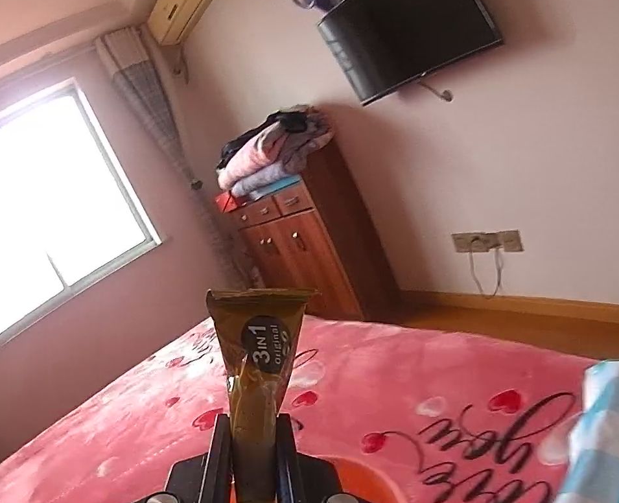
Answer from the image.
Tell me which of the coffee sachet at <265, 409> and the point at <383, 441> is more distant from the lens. point at <383, 441>
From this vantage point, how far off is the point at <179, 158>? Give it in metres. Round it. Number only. 2.56
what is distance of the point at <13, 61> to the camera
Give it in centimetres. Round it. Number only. 182
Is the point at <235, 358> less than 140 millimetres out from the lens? Yes.
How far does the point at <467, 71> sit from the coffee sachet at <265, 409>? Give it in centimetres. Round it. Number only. 150
